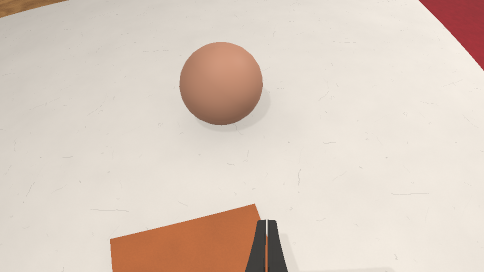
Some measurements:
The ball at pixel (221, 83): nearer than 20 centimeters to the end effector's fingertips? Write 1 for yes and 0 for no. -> 1
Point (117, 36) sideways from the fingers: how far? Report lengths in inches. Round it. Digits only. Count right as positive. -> -7
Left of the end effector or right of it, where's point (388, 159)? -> right
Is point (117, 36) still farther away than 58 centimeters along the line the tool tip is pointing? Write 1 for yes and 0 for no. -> 0
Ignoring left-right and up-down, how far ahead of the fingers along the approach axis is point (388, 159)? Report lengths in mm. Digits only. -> 78
